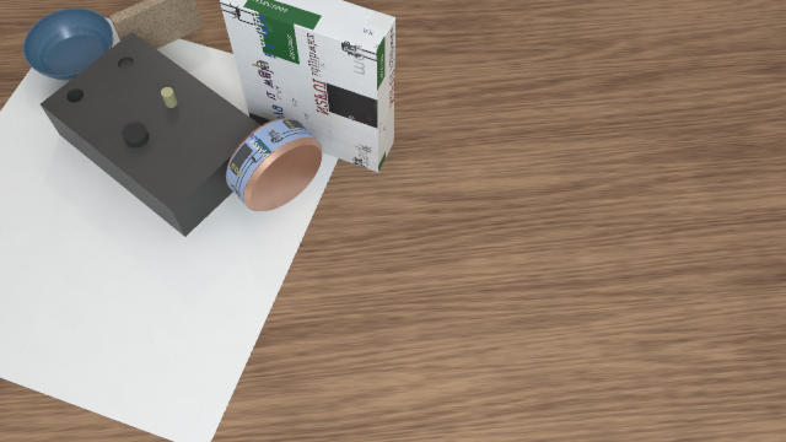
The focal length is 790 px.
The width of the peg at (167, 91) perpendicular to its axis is 0.011m.
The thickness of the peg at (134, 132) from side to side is 0.022m.
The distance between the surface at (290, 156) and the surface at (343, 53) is 0.107m.
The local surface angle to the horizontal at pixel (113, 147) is 0°.
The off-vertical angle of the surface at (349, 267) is 90°.
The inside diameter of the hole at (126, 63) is 0.015m.
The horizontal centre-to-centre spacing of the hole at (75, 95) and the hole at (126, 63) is 0.055m.
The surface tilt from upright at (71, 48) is 90°.
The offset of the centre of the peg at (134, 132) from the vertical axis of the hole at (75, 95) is 0.079m.
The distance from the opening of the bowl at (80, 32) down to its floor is 0.023m.
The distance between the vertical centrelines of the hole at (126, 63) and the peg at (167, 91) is 0.067m.
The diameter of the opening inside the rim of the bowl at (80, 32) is 0.084m.
